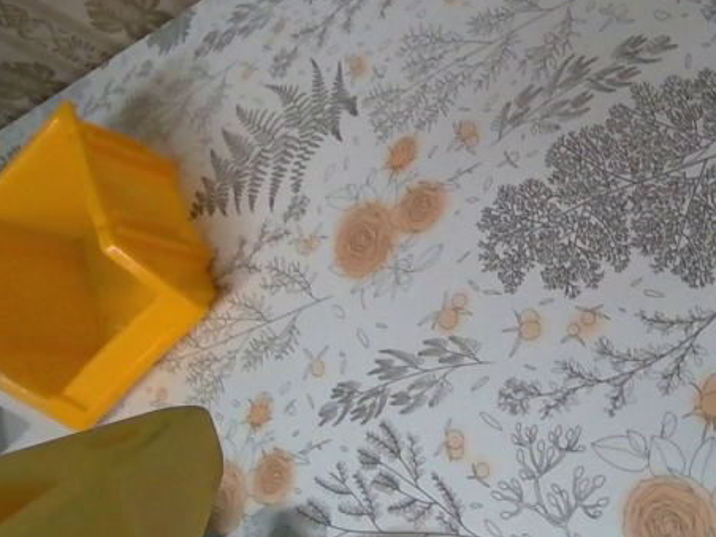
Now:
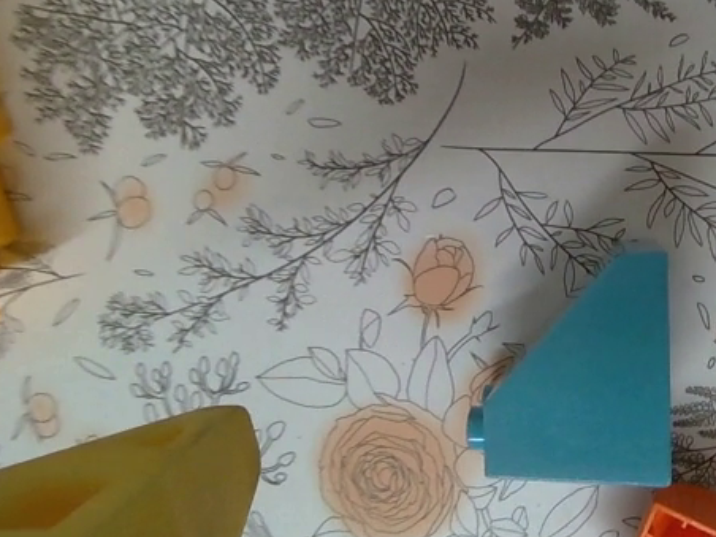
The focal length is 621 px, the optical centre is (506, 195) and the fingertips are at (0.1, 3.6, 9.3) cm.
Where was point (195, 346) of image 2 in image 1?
[555, 417]
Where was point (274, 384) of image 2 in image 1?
[602, 450]
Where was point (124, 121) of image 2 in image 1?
[532, 277]
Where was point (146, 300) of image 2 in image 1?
[529, 384]
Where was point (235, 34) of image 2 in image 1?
[605, 236]
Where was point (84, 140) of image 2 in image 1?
[507, 284]
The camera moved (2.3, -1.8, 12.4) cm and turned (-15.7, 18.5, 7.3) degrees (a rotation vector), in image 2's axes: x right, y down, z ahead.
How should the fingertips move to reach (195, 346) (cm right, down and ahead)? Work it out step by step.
Match in image 1: (555, 417)
Lens distortion: small
Without the rotation = (555, 417) rotated by (15.7, -18.5, -7.3) degrees = (370, 245)
Shift in x = 370 - 195 = 175 px
Pixels from centre = 370 - 506 = -136 px
Depth = (focal length * move right - pixels from centre * move ahead) / shift = (621 * 2.3 - (-136) * 12.4) / 175 = (1428.3 - (-1686.4)) / 175 = 3114.7 / 175 = 17.8 cm
Right of the camera = (x - centre x) * depth / focal length = (195 - 506) * 17.8 / 621 = -8.9 cm
Down from the camera = (y - centre y) * depth / focal length = (346 - 195) * 17.8 / 621 = 4.3 cm
From the fingertips = (right, down, depth) - fingertips = (-8.9, 4.3, 17.8) - (0.1, 3.6, 9.3) = (-9.0, 0.7, 8.5) cm
Would the fingertips close on that exact spot? no
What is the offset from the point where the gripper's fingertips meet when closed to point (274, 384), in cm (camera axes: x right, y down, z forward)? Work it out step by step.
Match in image 1: (602, 450)
Lens distortion: small
Without the rotation = (602, 450) rotated by (15.7, -18.5, -7.3) degrees = (418, 265)
Shift in x = 418 - 274 = 144 px
Pixels from centre = 418 - 506 = -88 px
Depth = (focal length * move right - pixels from centre * move ahead) / shift = (621 * 2.3 - (-88) * 12.4) / 144 = (1428.3 - (-1091.2)) / 144 = 2519.5 / 144 = 17.5 cm
Right of the camera = (x - centre x) * depth / focal length = (274 - 506) * 17.5 / 621 = -6.5 cm
Down from the camera = (y - centre y) * depth / focal length = (384 - 195) * 17.5 / 621 = 5.3 cm
From the fingertips = (right, down, depth) - fingertips = (-6.5, 5.3, 17.5) - (0.1, 3.6, 9.3) = (-6.6, 1.7, 8.2) cm
Would the fingertips close on that exact spot? no
